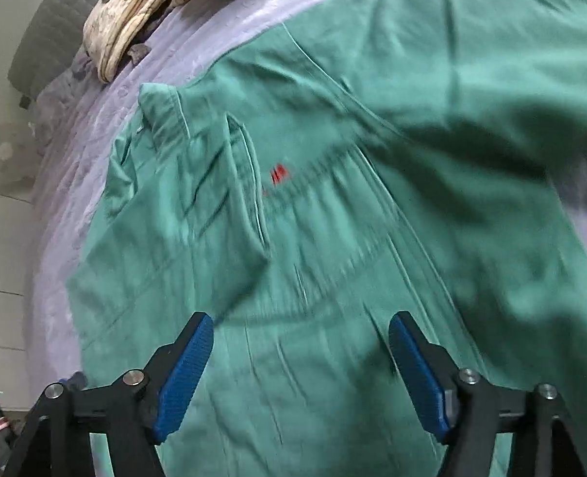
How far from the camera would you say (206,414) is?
195mm

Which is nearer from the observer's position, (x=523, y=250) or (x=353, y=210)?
(x=523, y=250)

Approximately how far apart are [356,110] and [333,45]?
66 mm

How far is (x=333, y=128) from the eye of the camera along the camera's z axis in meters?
0.183

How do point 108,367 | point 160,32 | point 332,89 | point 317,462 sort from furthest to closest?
point 160,32
point 108,367
point 332,89
point 317,462

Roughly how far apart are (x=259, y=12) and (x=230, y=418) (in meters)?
0.436

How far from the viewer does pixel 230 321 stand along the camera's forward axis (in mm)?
203

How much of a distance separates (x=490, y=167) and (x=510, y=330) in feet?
0.258

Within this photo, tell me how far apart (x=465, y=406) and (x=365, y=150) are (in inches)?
5.73

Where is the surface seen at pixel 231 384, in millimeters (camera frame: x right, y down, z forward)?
(-44, 104, 191)

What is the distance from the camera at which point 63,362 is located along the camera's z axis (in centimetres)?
47.0

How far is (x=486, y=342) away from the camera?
112mm

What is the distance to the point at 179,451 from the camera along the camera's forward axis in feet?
0.633

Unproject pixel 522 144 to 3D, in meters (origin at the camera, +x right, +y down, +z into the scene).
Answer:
(0.108, -0.045, 0.106)

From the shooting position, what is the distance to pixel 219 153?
0.776ft

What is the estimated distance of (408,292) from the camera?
148 mm

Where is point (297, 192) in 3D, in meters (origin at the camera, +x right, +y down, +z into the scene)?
(0.002, -0.029, 0.189)

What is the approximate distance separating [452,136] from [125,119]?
1.805ft

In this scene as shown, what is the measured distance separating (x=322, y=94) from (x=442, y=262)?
0.449 ft

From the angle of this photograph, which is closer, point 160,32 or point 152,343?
point 152,343

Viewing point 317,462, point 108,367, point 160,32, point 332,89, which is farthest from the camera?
point 160,32

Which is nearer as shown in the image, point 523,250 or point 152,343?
point 523,250

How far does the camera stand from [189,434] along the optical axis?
19.5 cm
